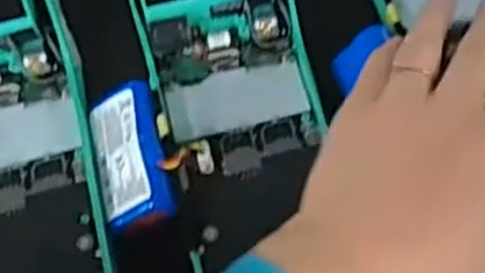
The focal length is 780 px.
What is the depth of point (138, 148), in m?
0.351
